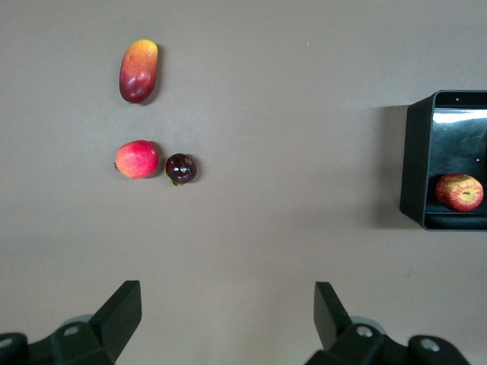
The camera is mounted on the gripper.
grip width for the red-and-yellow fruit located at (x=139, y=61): 6.4 centimetres
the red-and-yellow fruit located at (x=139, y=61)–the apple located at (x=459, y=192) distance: 63.9 centimetres
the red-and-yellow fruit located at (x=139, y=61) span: 11.6 centimetres
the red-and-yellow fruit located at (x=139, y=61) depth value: 54.0 centimetres
